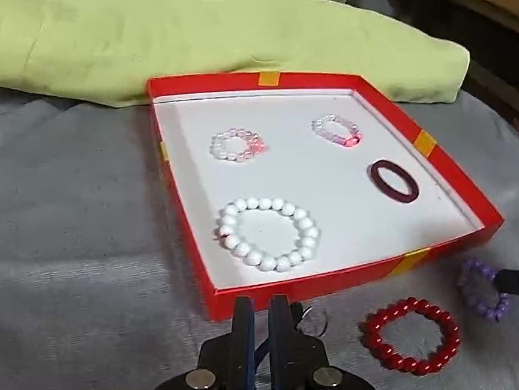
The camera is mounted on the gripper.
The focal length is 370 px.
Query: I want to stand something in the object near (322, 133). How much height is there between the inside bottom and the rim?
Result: 2.3 centimetres
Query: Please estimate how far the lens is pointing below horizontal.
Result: 40°
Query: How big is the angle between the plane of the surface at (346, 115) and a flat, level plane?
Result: 0°
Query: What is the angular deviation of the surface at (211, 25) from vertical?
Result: 65°
